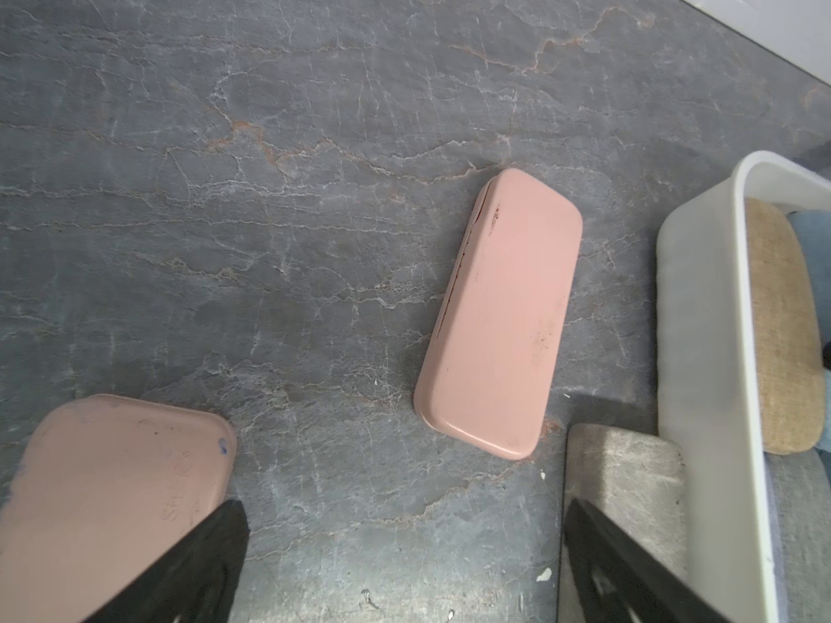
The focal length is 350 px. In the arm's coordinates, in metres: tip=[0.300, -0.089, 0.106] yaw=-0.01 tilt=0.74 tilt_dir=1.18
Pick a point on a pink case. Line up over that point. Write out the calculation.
Pink case: pixel (482, 390)
Spot straight below the gripper: (347, 454)
Gap right in the image ≈ 0.067 m
Gap up in the image ≈ 0.031 m
Image right, in the arm's axes = (cos(yaw), sin(yaw)) = (cos(-0.01), sin(-0.01)) = (1.000, -0.010)
Image up, in the arm's axes = (-sin(yaw), cos(yaw)) = (0.010, 1.000)
Move = gap right × image right + gap up × image up = 0.067 × (1.000, -0.010) + 0.031 × (0.010, 1.000) = (0.067, 0.030) m
Target = tip + move = (0.300, -0.089) + (0.067, 0.030) = (0.367, -0.059) m
Length of the move = √(0.067² + 0.030²) = 0.073 m
Lined up before moving (within 0.02 m)? 0.073 ≥ 0.02, so no
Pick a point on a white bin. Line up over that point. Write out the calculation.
White bin: pixel (707, 375)
Spot straight below the gripper: (347, 454)
Gap right in the image ≈ 0.221 m
Gap up in the image ≈ 0.039 m
Image right, in the arm's axes = (cos(yaw), sin(yaw)) = (cos(-0.01), sin(-0.01)) = (1.000, -0.010)
Image up, in the arm's axes = (-sin(yaw), cos(yaw)) = (0.010, 1.000)
Move = gap right × image right + gap up × image up = 0.221 × (1.000, -0.010) + 0.039 × (0.010, 1.000) = (0.221, 0.037) m
Target = tip + move = (0.300, -0.089) + (0.221, 0.037) = (0.521, -0.052) m
Length of the move = √(0.221² + 0.037²) = 0.224 m
Lined up before moving (within 0.02 m)? 0.224 ≥ 0.02, so no
